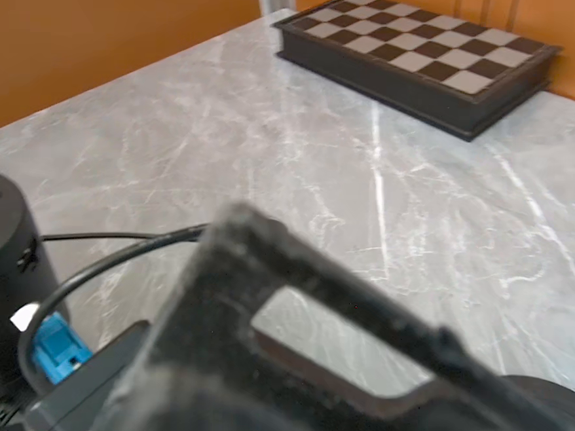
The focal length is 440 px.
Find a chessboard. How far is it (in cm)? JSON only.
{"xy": [456, 72], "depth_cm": 45.2}
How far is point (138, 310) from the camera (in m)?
0.33
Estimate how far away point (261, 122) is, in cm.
49.4
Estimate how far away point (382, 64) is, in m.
0.48
